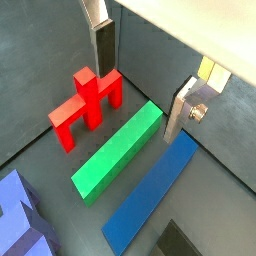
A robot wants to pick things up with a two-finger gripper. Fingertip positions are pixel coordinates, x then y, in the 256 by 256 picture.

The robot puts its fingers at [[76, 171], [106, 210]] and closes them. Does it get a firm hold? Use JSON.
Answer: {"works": false, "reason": "off_balance"}

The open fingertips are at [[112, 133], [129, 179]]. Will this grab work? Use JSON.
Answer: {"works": true}

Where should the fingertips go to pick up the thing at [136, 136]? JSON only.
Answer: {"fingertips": [[109, 135], [139, 166]]}

